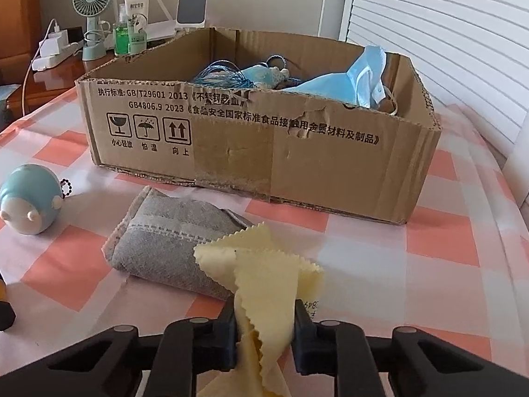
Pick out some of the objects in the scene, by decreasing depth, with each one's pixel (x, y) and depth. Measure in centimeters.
green bottle: [121, 37]; 67.7 cm
white power strip: [40, 63]; 64.7 cm
light blue plastic bag: [361, 85]; 28.0 cm
brown cardboard box: [142, 116]; 22.2 cm
gray fabric pouch: [156, 239]; 18.9 cm

